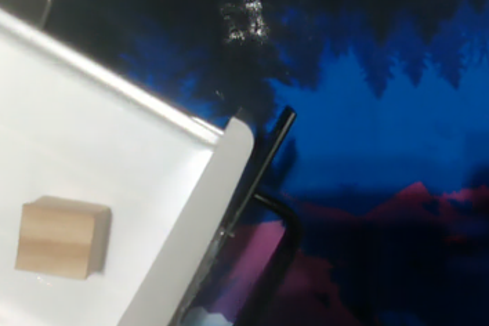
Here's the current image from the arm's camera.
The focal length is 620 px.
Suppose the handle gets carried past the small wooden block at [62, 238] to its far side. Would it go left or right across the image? Left
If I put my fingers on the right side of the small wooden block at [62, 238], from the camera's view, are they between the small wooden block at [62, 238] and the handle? Yes
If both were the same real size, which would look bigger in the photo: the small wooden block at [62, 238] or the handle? The small wooden block
